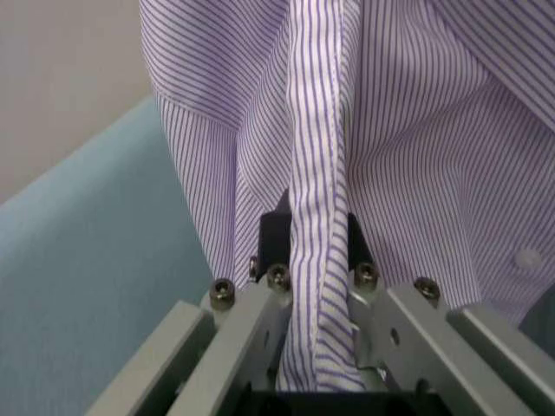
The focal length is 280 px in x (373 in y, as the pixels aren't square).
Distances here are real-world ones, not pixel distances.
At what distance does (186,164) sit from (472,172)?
6.67 inches

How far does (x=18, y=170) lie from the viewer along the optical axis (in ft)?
1.557

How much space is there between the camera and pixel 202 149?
16.7cm

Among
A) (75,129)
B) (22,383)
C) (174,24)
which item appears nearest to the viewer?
(174,24)

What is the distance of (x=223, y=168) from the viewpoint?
0.555 ft

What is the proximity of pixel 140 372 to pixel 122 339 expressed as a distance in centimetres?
45.7

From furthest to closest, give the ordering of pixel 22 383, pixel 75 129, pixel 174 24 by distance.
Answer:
pixel 75 129 → pixel 22 383 → pixel 174 24

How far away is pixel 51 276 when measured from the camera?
0.375 m

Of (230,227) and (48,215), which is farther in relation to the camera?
(48,215)

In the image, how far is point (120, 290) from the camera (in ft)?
1.444

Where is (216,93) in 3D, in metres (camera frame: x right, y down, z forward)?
(-0.033, -0.050, 0.158)

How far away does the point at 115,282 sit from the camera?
43.5 centimetres

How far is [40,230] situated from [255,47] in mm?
389

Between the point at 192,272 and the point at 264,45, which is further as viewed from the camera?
the point at 192,272

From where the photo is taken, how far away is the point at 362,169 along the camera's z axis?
151 mm

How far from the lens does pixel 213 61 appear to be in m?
0.150

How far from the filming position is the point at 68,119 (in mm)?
518

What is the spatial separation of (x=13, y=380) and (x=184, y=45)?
409 mm

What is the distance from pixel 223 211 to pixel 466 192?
14.7 cm

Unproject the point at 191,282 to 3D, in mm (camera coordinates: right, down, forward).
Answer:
(-163, 106, 546)

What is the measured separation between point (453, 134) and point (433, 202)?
0.030m

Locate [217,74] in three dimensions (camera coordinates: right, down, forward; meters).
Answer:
(-0.032, -0.056, 0.154)

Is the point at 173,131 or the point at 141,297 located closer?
the point at 173,131
